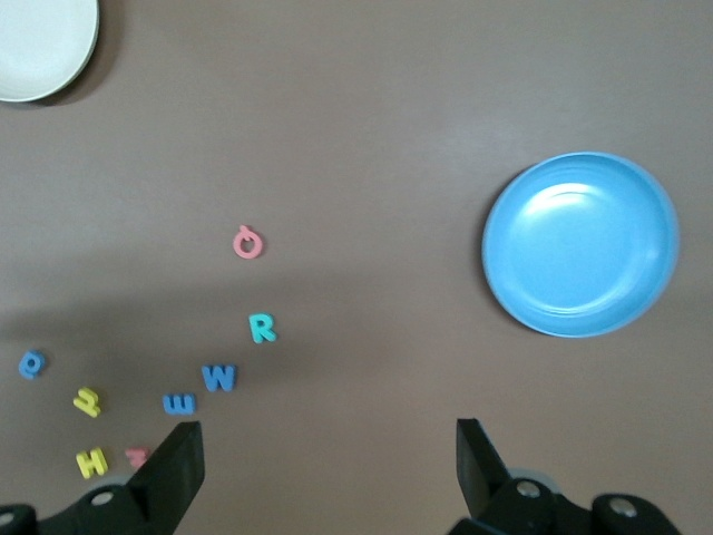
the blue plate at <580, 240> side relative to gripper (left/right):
Right
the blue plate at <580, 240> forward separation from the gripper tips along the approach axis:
12in
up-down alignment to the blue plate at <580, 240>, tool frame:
2in up
